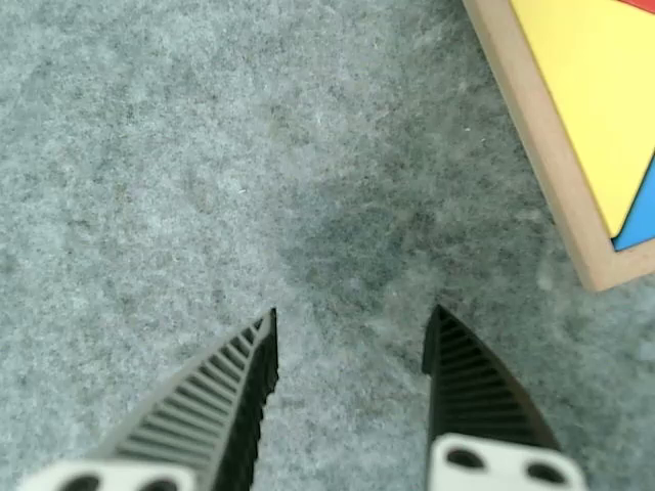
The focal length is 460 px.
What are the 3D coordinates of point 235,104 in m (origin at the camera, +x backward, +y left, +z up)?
(-0.145, 0.025, 0.042)

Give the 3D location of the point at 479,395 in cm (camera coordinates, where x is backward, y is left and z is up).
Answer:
(-8.5, -3.0, -2.8)

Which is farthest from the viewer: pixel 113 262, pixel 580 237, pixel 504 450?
pixel 113 262

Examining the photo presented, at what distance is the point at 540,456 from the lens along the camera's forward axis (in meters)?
0.070

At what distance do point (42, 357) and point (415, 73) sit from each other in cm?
14.7

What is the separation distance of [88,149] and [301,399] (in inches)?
4.07

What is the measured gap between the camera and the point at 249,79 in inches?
5.68

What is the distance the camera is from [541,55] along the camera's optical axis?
12.7 cm

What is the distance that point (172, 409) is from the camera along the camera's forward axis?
0.290 ft

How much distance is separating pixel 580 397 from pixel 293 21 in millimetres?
139

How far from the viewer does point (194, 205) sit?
14.5cm

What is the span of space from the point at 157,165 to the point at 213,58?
0.038 meters

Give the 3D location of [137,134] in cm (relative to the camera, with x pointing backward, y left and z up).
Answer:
(-14.8, 5.7, 3.3)

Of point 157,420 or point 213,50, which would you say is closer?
point 157,420

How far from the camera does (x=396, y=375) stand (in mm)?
138

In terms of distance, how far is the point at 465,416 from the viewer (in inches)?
3.12

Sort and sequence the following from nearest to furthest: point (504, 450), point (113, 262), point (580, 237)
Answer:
point (504, 450) < point (580, 237) < point (113, 262)

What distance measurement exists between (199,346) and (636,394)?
0.420 feet

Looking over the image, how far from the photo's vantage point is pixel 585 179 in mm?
127

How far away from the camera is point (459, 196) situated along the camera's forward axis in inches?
5.37

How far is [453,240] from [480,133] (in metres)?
0.032

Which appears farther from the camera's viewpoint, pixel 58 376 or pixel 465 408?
pixel 58 376

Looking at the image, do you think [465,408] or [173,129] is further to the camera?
[173,129]
